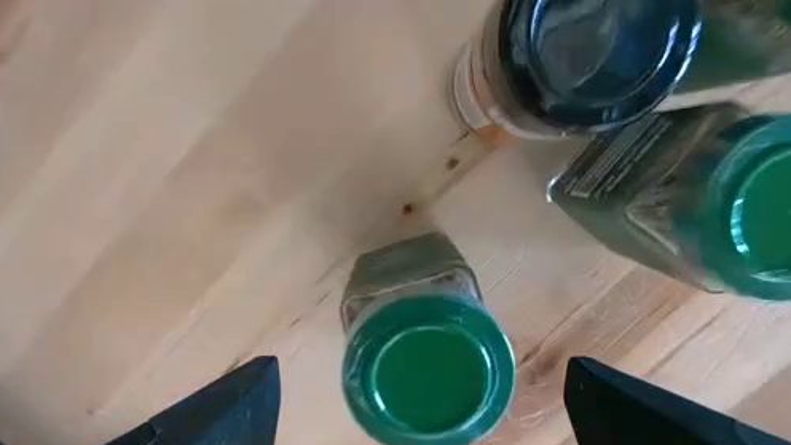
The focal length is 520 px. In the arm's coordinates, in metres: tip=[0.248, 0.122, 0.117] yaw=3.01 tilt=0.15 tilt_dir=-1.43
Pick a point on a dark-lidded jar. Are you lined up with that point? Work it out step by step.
Dark-lidded jar: at (603, 58)
Going straight down, the gripper lands at: (420, 342)
Error right in the picture: about 0.040 m
Error up in the picture: about 0.068 m
Picture right, in the arm's axes = (cos(yaw), sin(yaw)) = (cos(3.01), sin(3.01)) = (-0.991, 0.131)
Picture up, in the arm's axes = (-sin(yaw), cos(yaw)) = (-0.131, -0.991)
Move = error right * picture right + error up * picture up = 0.040 * (-0.991, 0.131) + 0.068 * (-0.131, -0.991) = (-0.049, -0.062) m
New position = tip + move = (0.248, 0.122) + (-0.049, -0.062) = (0.199, 0.060) m
Distance to move = sqrt((-0.049)^2 + (-0.062)^2) = 0.079 m
Lined up (within 0.02 m)? 0.079 >= 0.02, so no
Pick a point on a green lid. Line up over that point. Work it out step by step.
Green lid: at (426, 378)
Going straight down, the gripper lands at: (420, 342)
Error right in the picture: about 0.002 m
Error up in the picture: about -0.010 m
Picture right, in the arm's axes = (cos(yaw), sin(yaw)) = (cos(3.01), sin(3.01)) = (-0.991, 0.131)
Picture up, in the arm's axes = (-sin(yaw), cos(yaw)) = (-0.131, -0.991)
Move = error right * picture right + error up * picture up = 0.002 * (-0.991, 0.131) + (-0.010) * (-0.131, -0.991) = (-0.001, 0.010) m
New position = tip + move = (0.248, 0.122) + (-0.001, 0.010) = (0.247, 0.132) m
Distance to move = sqrt((-0.001)^2 + 0.010^2) = 0.010 m
Lined up before moving (within 0.02 m)? 0.010 < 0.02, so yes
